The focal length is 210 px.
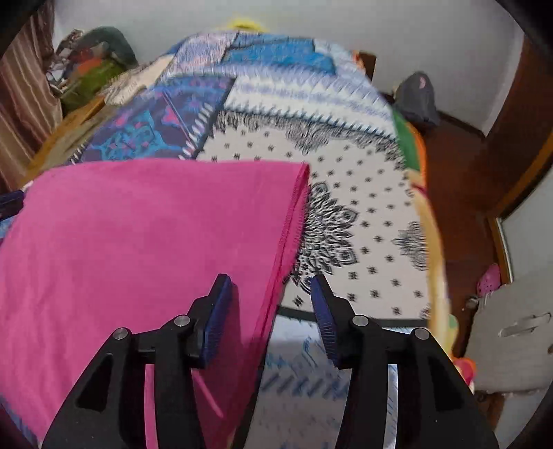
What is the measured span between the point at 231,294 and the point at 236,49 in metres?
0.589

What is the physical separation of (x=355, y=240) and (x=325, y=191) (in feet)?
0.173

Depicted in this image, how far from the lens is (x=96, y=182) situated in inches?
5.95

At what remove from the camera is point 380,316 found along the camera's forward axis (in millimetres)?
130

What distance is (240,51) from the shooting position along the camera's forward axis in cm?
39.5

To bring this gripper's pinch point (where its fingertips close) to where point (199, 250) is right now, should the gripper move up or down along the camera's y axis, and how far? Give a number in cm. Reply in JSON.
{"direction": "up", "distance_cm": 2.2}

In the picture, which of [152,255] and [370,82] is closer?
[152,255]

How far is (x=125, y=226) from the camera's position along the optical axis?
14.4 cm

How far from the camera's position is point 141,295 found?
12.7 cm

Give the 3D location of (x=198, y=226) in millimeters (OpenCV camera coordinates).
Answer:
(-51, -2, 147)

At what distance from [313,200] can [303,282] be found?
0.243 ft

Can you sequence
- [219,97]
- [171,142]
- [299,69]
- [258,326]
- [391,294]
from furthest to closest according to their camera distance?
[299,69] → [219,97] → [171,142] → [391,294] → [258,326]

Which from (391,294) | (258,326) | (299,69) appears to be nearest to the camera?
(258,326)

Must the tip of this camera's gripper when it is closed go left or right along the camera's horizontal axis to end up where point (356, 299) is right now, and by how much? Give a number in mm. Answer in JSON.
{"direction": "right", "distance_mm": 60}

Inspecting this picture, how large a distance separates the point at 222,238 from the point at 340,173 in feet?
0.419

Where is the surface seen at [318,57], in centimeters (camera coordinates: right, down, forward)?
(8.7, -31.5, 29.0)

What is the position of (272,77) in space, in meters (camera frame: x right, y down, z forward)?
(0.003, -0.214, 0.248)

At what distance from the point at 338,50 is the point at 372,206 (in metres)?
0.419

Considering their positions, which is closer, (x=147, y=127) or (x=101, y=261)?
(x=101, y=261)

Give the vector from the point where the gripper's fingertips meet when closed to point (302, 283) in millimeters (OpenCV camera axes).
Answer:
(21, 1, 16)

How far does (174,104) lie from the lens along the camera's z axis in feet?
0.740

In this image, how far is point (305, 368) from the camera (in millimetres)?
112

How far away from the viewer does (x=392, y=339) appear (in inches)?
2.64

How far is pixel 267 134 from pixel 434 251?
20.8 centimetres

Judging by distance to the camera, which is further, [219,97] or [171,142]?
[219,97]

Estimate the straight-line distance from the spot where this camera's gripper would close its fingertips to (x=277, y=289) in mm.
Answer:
5

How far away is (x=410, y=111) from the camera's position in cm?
93.9
